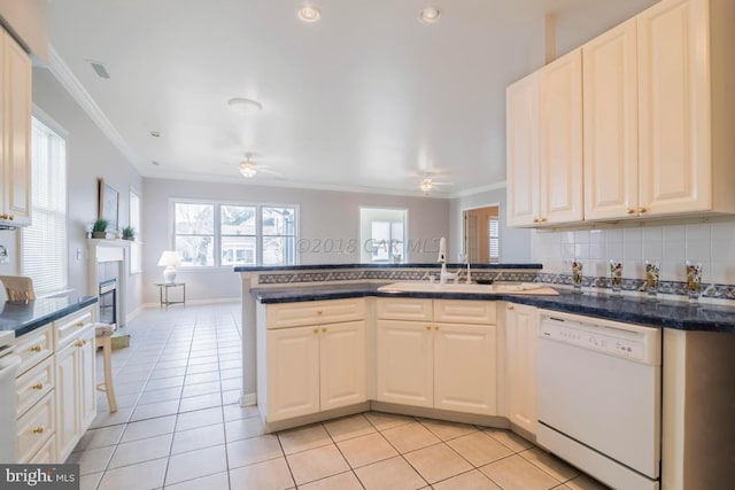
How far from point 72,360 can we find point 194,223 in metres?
5.85

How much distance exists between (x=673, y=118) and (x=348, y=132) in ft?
11.1

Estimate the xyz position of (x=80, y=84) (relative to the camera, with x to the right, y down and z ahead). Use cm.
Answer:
(-267, -150, 315)

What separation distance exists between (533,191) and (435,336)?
1.19 meters

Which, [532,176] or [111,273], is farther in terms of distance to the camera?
[111,273]

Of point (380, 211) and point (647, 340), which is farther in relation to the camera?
point (380, 211)

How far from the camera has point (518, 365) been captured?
6.80ft

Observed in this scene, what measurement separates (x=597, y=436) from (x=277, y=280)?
7.15ft

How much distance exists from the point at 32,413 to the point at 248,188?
6564 millimetres

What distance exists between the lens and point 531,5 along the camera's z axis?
6.81 ft

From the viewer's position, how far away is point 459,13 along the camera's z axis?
2146mm

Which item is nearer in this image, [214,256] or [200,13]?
[200,13]

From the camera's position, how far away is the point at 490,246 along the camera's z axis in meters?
9.66

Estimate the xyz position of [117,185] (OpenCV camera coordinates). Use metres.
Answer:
(-3.64, -0.87, 4.93)

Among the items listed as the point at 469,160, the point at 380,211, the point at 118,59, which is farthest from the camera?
the point at 380,211

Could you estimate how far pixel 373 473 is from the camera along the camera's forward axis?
1780mm

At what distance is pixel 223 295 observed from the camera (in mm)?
7281

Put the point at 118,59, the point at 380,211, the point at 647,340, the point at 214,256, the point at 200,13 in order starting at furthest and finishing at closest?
the point at 380,211
the point at 214,256
the point at 118,59
the point at 200,13
the point at 647,340

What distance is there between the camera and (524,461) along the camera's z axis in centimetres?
188

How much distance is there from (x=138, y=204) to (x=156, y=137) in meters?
2.33

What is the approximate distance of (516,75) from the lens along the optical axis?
2967 millimetres

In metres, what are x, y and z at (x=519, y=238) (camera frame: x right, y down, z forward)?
(3.41, -0.15, 7.57)

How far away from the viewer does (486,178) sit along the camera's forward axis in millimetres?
7410
